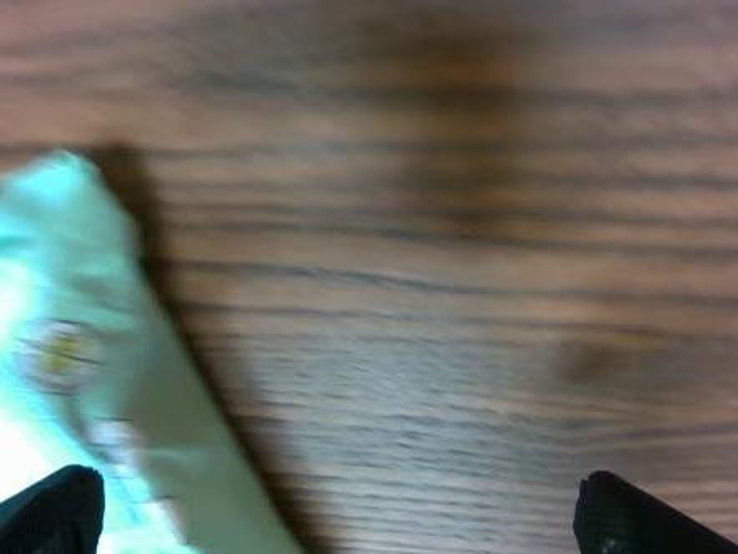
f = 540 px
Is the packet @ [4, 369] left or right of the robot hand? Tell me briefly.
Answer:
In the photo, the packet @ [4, 369] is found to the left of the gripper.
